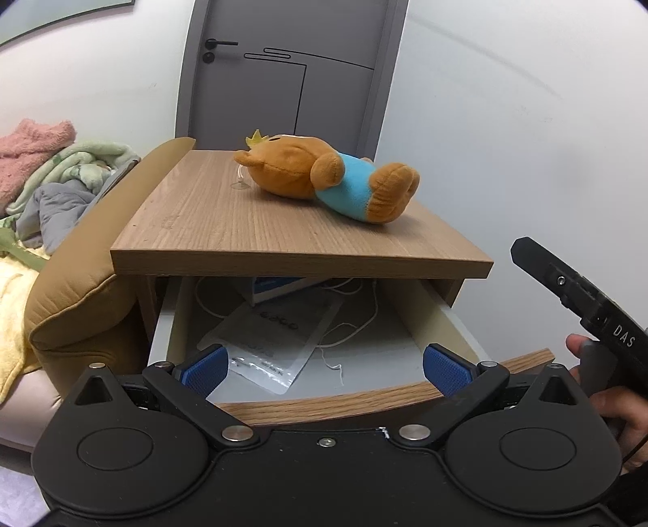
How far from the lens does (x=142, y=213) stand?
0.27 metres

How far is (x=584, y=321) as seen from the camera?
0.409 feet

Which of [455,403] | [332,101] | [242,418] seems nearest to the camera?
[455,403]

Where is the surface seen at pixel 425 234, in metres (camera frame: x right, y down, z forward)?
(0.117, -0.044, 0.350)

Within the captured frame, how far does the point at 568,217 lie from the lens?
0.54 metres

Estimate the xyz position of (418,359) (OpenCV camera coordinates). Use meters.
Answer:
(0.117, 0.115, 0.373)

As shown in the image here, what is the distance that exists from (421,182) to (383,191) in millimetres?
899

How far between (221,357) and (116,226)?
0.884ft

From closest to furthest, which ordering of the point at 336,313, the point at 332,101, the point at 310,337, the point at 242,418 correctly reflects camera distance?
1. the point at 242,418
2. the point at 310,337
3. the point at 336,313
4. the point at 332,101

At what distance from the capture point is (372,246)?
0.29 m

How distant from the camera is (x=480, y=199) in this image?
815 millimetres

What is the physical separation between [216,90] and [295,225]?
1144mm

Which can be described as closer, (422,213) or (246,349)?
(246,349)

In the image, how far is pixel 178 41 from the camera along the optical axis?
84.1cm

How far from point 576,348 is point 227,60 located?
1.41 metres

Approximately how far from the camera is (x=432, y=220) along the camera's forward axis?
40.8cm

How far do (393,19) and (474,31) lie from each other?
21.04 inches

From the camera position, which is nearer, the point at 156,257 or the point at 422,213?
the point at 156,257

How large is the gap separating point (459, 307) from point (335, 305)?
2.149ft

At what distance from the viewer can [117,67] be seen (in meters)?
0.79

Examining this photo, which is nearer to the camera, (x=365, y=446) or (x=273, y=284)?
(x=365, y=446)

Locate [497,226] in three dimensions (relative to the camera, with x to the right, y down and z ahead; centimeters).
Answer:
(48.2, -12.8, 75.9)

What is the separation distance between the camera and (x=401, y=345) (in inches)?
15.29
